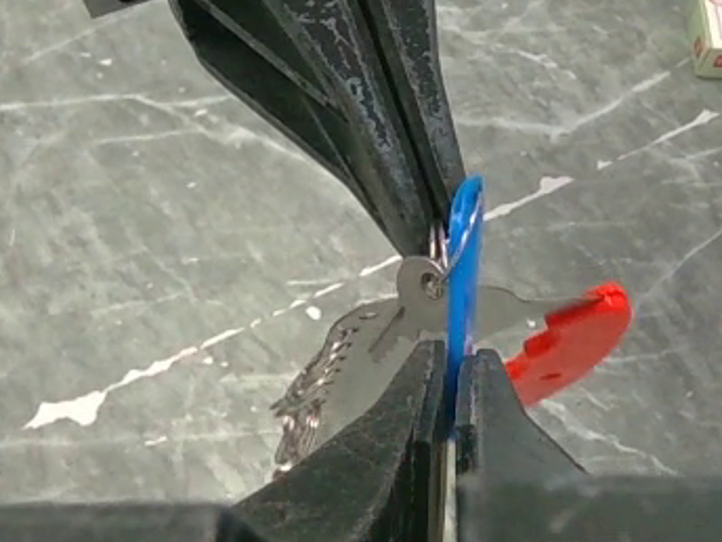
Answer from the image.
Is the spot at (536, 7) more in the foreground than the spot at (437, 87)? nope
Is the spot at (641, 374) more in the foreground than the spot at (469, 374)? nope
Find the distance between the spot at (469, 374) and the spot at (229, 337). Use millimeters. 349 millimetres
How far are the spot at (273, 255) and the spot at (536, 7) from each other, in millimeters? 247 millimetres
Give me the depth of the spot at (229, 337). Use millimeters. 459 millimetres
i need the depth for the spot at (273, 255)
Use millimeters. 477 millimetres
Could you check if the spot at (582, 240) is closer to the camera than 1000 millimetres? yep
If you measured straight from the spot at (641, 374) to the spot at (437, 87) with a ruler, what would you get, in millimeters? 338 millimetres
